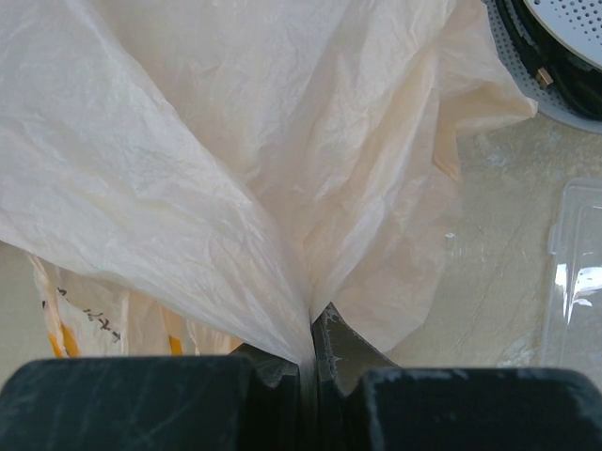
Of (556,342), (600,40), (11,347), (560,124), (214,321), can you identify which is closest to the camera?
(214,321)

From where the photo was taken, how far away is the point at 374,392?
1.24 inches

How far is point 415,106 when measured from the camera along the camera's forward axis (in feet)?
0.443

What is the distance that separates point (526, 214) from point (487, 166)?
0.041 metres

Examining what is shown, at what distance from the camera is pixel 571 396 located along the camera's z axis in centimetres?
3.1

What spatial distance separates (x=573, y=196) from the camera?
0.860 ft

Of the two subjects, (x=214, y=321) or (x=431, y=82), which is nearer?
(x=214, y=321)

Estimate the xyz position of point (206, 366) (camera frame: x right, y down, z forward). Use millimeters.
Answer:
(-8, 12, 33)

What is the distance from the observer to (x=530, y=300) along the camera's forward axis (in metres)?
0.259

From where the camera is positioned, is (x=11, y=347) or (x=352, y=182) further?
(x=11, y=347)

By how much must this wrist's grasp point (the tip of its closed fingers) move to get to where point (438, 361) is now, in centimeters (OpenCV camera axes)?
(8.7, 6.0, 11.4)

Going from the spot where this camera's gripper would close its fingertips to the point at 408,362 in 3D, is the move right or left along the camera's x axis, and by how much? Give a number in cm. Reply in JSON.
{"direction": "right", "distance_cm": 6.7}

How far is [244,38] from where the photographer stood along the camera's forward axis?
143 millimetres

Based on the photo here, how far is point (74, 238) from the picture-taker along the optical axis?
0.108 meters

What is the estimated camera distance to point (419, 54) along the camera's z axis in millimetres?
137

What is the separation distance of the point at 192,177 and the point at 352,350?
6.0cm

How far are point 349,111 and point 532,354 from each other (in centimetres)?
21.7

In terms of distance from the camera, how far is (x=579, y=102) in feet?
0.852

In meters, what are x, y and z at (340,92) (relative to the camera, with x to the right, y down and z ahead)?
(0.013, -0.043, 0.133)

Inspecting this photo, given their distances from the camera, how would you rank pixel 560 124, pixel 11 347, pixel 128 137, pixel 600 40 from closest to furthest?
1. pixel 128 137
2. pixel 600 40
3. pixel 560 124
4. pixel 11 347

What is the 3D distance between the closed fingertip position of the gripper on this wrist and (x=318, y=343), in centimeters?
5.7

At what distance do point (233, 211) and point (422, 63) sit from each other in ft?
0.279

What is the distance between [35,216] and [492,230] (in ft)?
0.837

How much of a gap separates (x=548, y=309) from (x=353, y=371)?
0.240m

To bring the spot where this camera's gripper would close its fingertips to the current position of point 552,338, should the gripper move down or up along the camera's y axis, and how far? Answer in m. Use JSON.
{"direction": "down", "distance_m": 0.045}

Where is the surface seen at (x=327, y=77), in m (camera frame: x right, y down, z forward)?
(0.009, -0.049, 0.134)

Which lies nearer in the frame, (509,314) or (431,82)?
(431,82)
